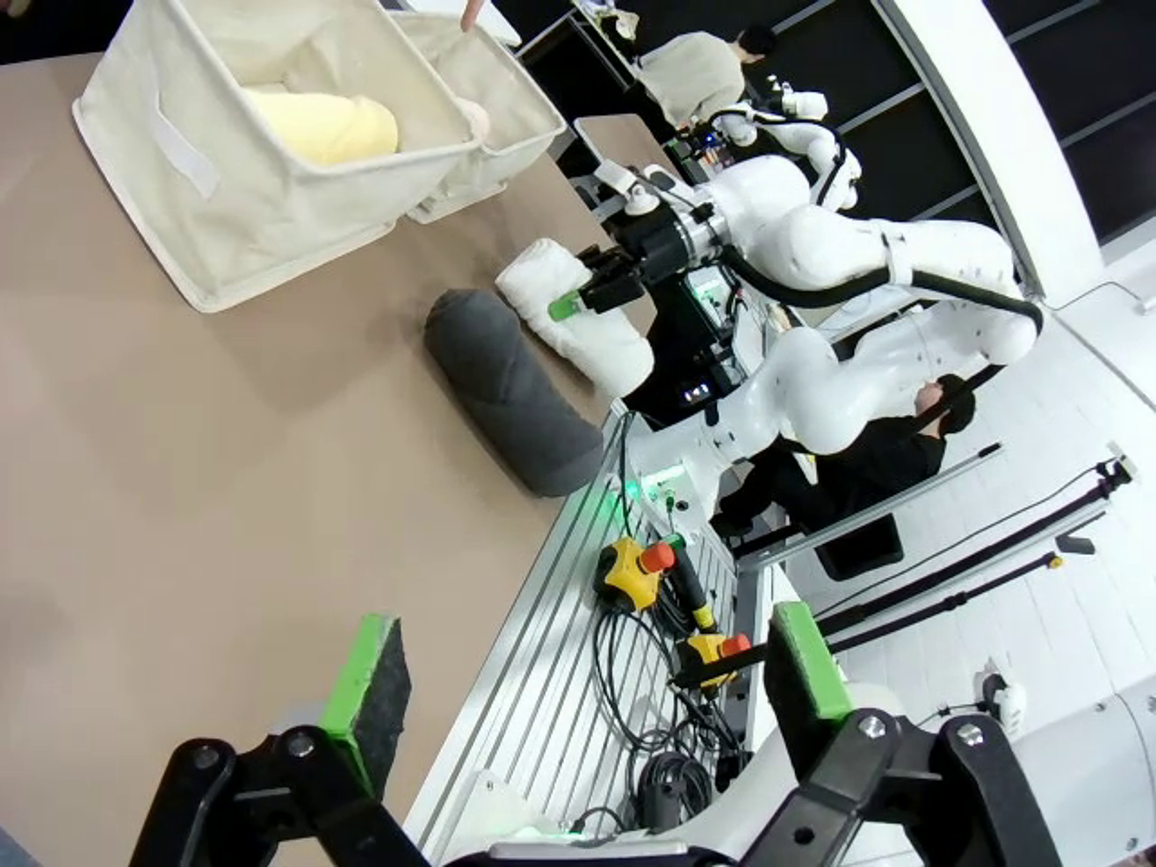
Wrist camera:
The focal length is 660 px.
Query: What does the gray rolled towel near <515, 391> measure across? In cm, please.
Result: 7.8 cm
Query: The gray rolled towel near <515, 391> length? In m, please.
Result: 0.210 m
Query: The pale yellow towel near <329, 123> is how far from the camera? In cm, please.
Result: 46.8 cm
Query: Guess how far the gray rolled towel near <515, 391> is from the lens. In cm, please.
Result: 55.7 cm
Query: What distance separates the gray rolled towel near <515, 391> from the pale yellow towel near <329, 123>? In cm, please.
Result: 27.9 cm
